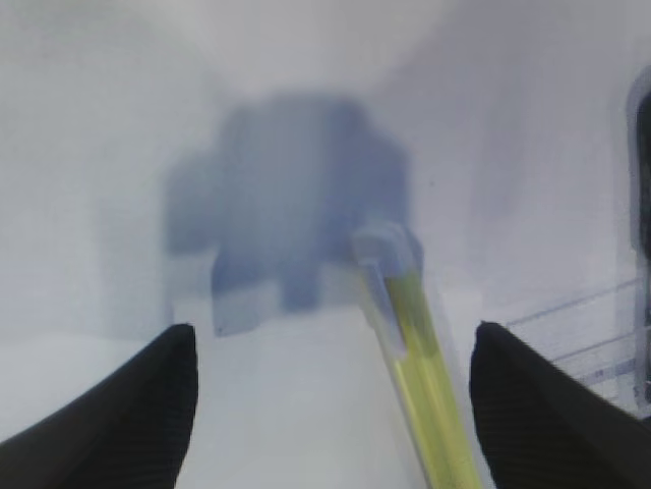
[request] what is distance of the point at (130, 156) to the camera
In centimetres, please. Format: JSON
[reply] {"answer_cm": 12.1}
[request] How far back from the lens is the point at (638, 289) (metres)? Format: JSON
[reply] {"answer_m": 0.148}
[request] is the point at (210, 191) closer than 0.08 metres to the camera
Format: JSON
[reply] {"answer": false}
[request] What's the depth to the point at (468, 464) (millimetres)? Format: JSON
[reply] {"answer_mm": 152}
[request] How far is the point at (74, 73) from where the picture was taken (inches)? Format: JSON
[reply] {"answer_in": 4.5}
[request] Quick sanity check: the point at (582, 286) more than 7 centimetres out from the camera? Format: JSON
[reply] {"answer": true}
